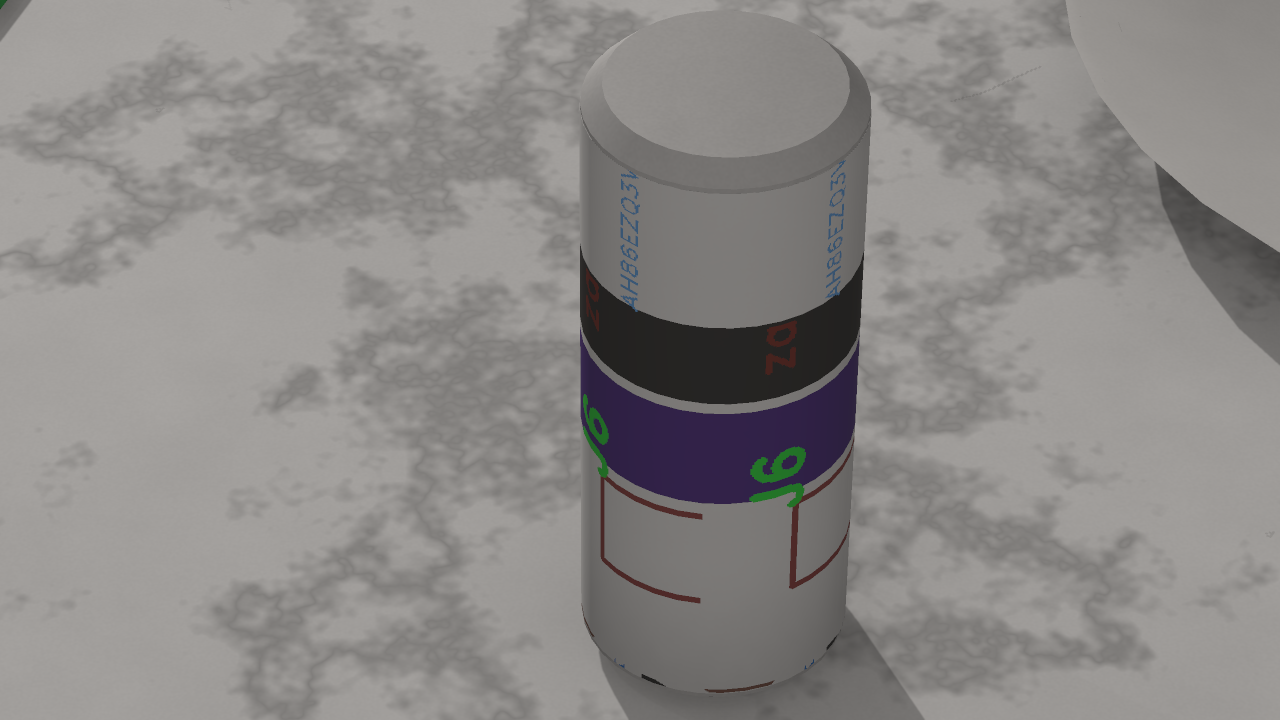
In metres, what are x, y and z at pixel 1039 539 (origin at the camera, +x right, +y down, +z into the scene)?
(0.082, 0.037, 0.858)

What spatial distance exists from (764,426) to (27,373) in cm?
19.9

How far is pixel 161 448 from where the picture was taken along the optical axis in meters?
0.88

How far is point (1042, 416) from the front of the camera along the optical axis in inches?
34.94

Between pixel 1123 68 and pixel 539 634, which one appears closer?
pixel 539 634

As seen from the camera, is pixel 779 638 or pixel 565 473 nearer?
pixel 779 638

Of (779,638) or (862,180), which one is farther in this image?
(779,638)

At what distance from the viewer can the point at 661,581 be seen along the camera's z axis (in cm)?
79.9

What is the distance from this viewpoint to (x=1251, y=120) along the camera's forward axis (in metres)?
0.95

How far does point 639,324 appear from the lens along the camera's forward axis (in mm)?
761

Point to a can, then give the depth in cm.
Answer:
(719,347), 75.9 cm

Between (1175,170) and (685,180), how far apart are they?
217mm

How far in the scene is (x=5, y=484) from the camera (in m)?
0.87

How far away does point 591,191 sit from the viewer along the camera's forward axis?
0.76 meters

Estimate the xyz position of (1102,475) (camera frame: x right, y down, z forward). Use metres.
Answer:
(0.097, 0.024, 0.873)

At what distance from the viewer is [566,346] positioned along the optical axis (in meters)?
0.90

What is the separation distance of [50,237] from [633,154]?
0.23 meters

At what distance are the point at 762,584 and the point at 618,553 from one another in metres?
0.03
